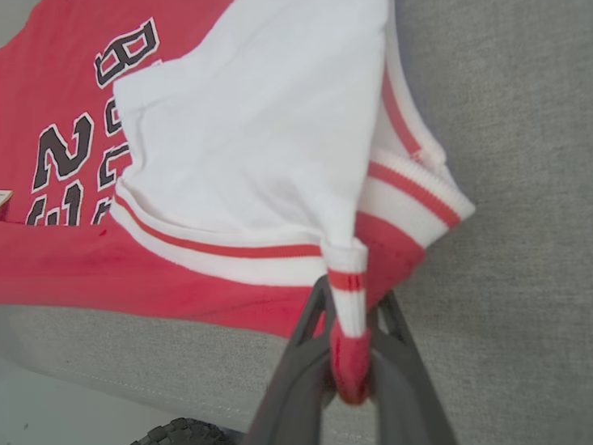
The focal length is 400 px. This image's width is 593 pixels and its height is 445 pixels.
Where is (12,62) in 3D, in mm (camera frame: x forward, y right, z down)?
(350, -234, -133)

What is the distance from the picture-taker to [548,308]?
9.3 centimetres

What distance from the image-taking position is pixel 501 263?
0.332 ft

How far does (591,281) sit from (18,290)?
291 mm

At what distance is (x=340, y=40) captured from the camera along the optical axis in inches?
4.43

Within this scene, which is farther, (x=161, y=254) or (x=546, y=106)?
(x=161, y=254)

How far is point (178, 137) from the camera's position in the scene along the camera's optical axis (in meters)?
0.16

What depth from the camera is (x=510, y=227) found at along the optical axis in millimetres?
100

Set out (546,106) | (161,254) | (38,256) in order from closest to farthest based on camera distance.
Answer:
(546,106)
(161,254)
(38,256)

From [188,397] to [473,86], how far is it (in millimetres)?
176

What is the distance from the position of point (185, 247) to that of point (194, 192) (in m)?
0.02

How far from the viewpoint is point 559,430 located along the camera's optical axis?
9.0 centimetres

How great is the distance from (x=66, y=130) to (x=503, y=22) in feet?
0.84

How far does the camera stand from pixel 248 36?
5.64 inches

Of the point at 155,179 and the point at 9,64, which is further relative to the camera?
the point at 9,64

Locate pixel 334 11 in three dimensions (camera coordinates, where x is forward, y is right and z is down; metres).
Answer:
(0.116, 0.011, -0.062)

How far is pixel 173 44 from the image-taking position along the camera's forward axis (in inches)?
7.82

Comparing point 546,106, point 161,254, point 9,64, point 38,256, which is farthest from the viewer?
point 9,64

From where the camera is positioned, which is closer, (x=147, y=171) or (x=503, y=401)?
(x=503, y=401)

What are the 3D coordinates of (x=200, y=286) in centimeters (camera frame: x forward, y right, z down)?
(15.6, -3.5, 2.4)

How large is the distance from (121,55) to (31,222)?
130 millimetres

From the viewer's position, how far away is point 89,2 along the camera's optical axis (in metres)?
0.27

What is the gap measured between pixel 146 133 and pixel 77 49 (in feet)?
0.47
